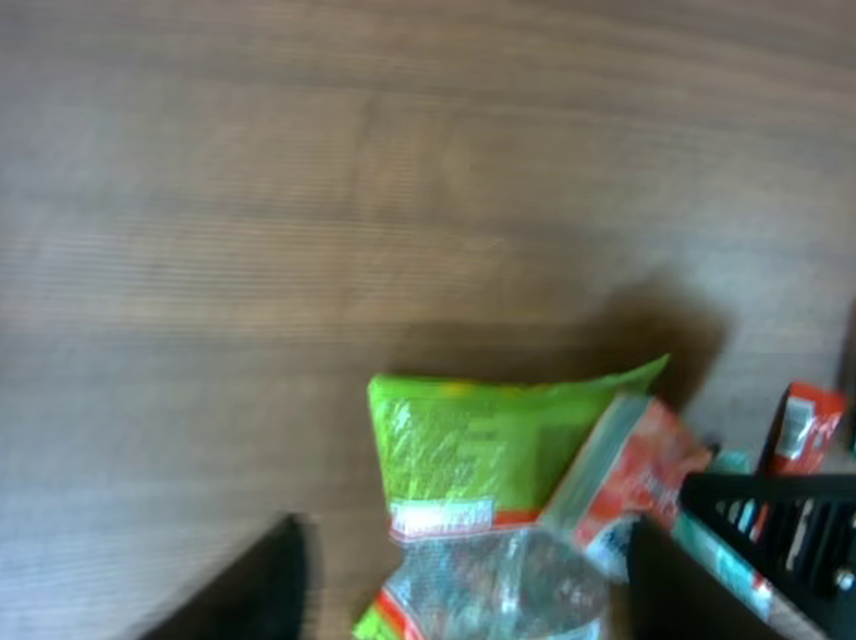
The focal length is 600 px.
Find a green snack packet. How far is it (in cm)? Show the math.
Pixel: (479, 440)
Edge pixels: (517, 385), (526, 523)
Size in pixels = sqrt((526 - 517)**2 + (523 - 385)**2) = 138 px
Actual size ~ 6.3 cm
Depth = focal length * actual size / size in pixels = 600 * 6.3 / 138 = 27.4 cm
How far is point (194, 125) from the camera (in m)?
0.230
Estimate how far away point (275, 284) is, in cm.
25.0
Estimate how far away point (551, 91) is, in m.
0.268
